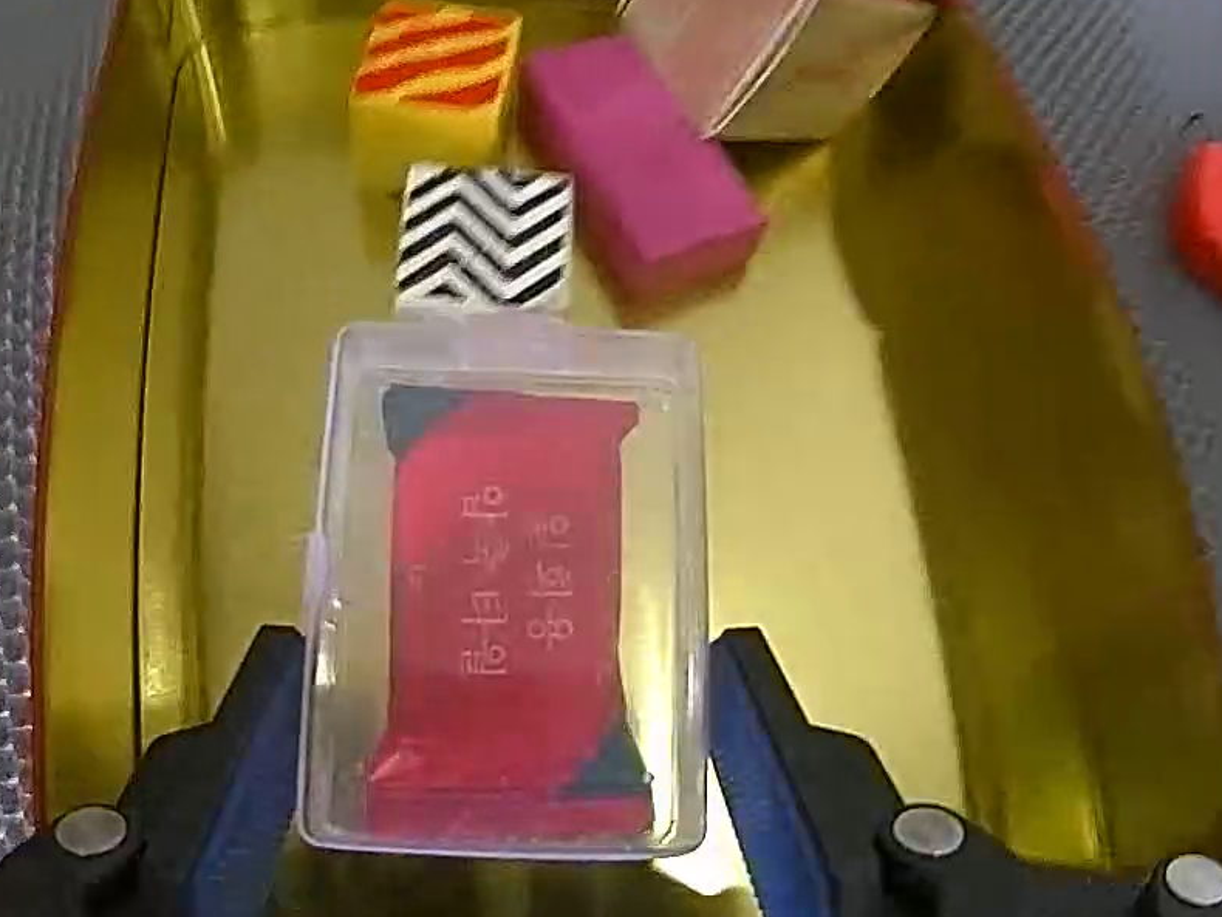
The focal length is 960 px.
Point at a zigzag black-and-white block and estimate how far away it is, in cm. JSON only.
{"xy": [489, 238], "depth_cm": 15.7}
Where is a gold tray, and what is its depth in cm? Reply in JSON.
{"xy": [1051, 501], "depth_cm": 16.1}
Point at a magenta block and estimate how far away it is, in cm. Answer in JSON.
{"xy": [648, 177], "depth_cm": 19.0}
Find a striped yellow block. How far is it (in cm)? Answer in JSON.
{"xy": [440, 76], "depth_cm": 17.6}
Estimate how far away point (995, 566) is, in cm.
16.9
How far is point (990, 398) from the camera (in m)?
0.18
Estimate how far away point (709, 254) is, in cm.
18.8
